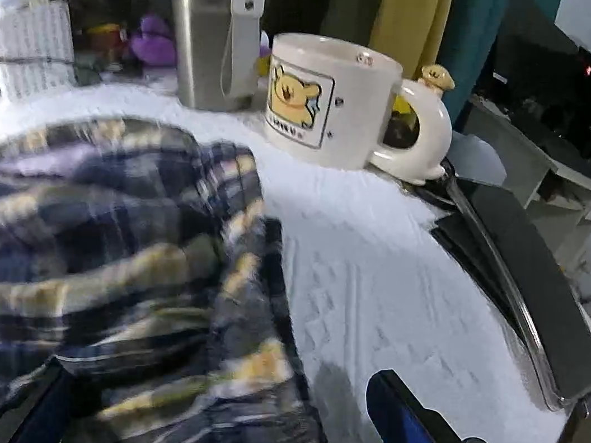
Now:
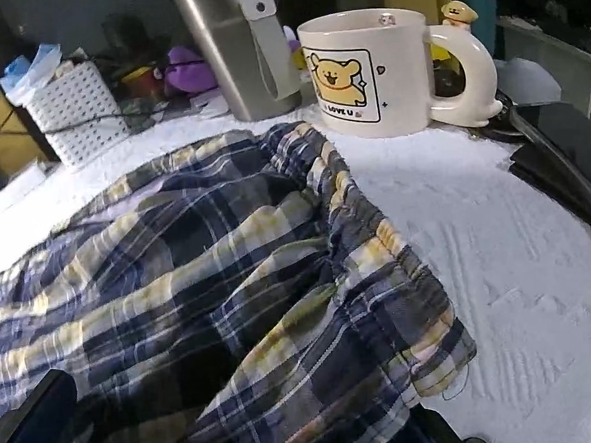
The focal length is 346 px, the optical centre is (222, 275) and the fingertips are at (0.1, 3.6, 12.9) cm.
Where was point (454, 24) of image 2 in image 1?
[428, 86]
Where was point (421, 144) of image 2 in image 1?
[351, 182]
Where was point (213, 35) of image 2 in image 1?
[192, 16]
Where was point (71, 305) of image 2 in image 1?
out of view
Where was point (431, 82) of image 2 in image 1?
[383, 129]
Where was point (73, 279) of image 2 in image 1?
out of view
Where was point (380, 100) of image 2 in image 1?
[327, 130]
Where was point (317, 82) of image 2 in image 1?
[272, 93]
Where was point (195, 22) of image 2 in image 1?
out of view
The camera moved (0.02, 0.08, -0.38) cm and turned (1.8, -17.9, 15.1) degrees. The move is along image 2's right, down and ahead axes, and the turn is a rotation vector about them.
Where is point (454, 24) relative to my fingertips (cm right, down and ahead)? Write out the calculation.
Same point in image 1: (428, 86)
Lens distortion: too large to triangulate
Depth: about 13.6 cm
Right of the camera: about 14.6 cm
Down from the camera: about -15.8 cm
Offset = (right, down, depth) - fingertips = (14.6, -15.8, 13.6) - (0.1, 3.6, 12.9) = (14.5, -19.4, 0.7) cm
Would closing now pinch that exact spot? no
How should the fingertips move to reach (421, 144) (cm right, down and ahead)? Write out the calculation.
Same point in image 1: (351, 182)
Lens distortion: too large to triangulate
Depth: about 19.2 cm
Right of the camera: about 13.4 cm
Down from the camera: about -8.9 cm
Offset = (right, down, depth) - fingertips = (13.4, -8.9, 19.2) - (0.1, 3.6, 12.9) = (13.3, -12.5, 6.3) cm
Would closing now pinch that exact spot? no
